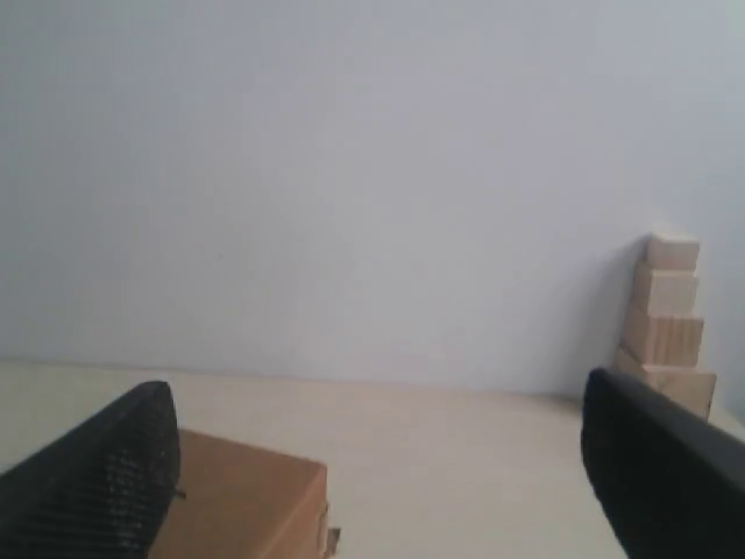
Q: how far from the box near (246, 502) are the gripper tips right now
(Unit: m) Just the number.
A: 0.29
